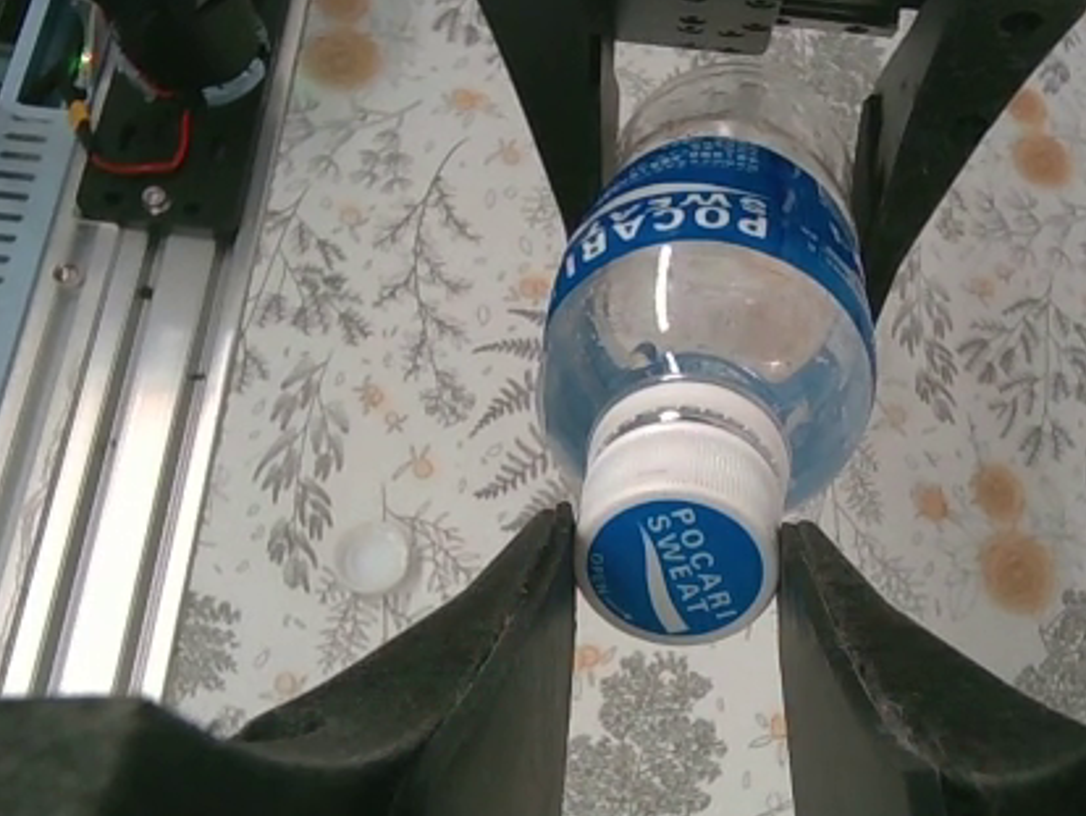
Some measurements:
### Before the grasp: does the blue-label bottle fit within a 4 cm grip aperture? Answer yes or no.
No

